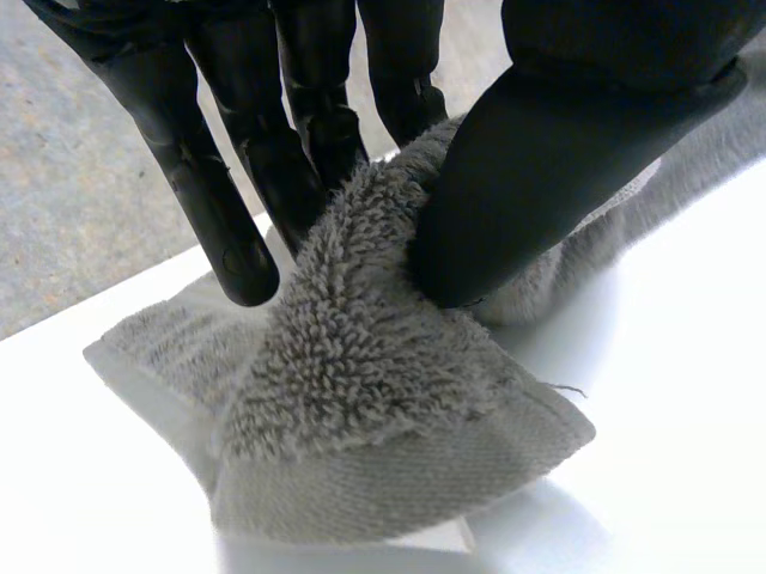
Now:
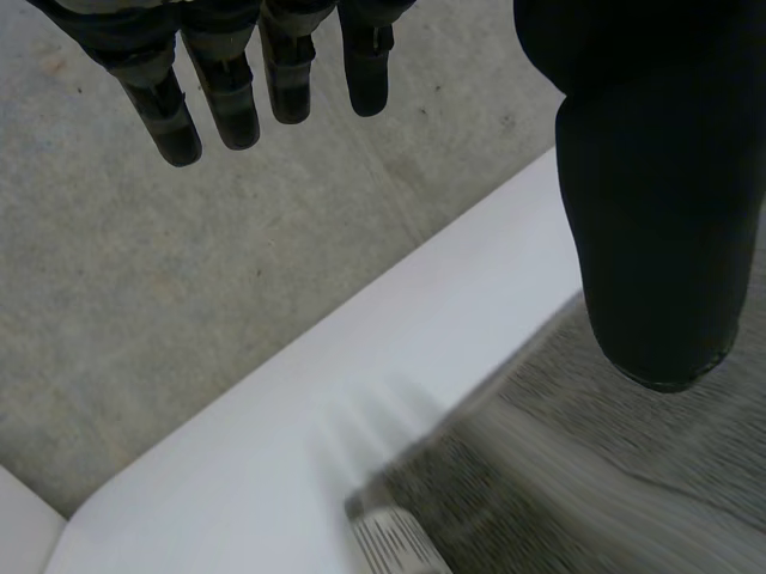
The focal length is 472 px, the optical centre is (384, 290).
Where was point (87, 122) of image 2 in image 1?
out of view
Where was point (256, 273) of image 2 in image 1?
[139, 173]
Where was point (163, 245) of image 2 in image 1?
[24, 115]
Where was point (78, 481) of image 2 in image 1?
out of view
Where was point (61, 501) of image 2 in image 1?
out of view
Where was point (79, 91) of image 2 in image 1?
out of view
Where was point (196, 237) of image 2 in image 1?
[70, 115]
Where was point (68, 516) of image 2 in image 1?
out of view
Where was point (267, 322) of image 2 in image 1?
[144, 230]
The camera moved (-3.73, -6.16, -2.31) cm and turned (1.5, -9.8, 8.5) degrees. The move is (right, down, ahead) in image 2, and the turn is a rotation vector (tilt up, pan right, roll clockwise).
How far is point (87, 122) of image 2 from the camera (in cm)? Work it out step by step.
Same point in image 1: out of view, so can't triangulate
Depth by eye ~ 51.5 cm
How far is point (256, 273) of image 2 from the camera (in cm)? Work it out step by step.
Same point in image 1: (139, 173)
Lens distortion: small
Corrected for the turn = (139, 173) rotated by (-1.5, 9.8, -8.5) degrees = (222, 223)
Shift in y = 223 - 273 = -50 px
Pixels from centre = 223 - 290 = -67 px
Depth = (focal length * move down - pixels from centre * move ahead) / shift = (472 * (-6.16) - (-67) * (-2.31)) / (-50) = (-2907.52 - 154.77) / (-50) = -3062.29 / (-50) = 61.2 cm
